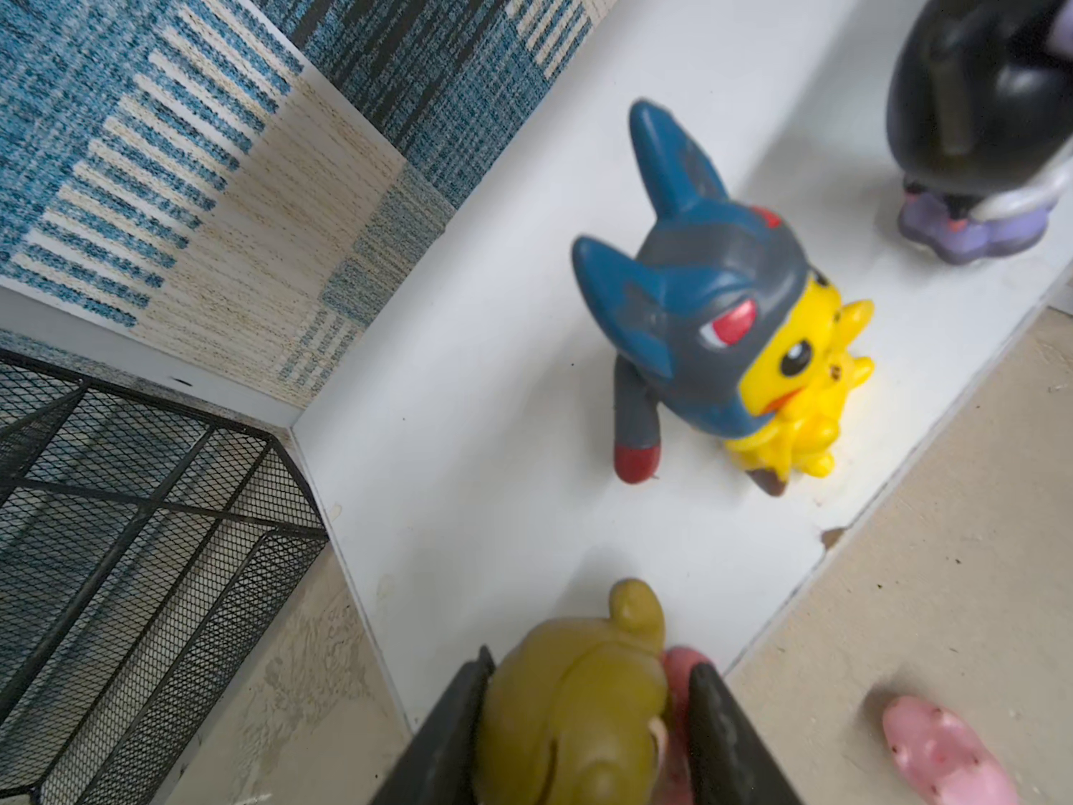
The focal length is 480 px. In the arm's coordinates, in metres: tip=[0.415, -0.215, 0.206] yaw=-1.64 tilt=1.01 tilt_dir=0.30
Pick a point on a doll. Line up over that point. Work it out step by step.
Doll: at (578, 744)
Going straight down, the gripper lands at: (587, 694)
Error right in the picture ≈ 0.010 m
Error up in the picture ≈ -0.005 m
Picture right, in the arm's axes = (cos(yaw), sin(yaw)) = (cos(-1.64), sin(-1.64)) = (-0.069, -0.998)
Picture up, in the arm's axes = (-sin(yaw), cos(yaw)) = (0.998, -0.069)
Move = error right × picture right + error up × picture up = 0.010 × (-0.069, -0.998) + (-0.005) × (0.998, -0.069) = (-0.006, -0.010) m
Goal = tip + move = (0.415, -0.215) + (-0.006, -0.010) = (0.409, -0.225) m
Distance to move = √((-0.006)² + (-0.010)²) = 0.012 m
Lined up to begin with (within 0.02 m)? 0.012 < 0.02, so yes
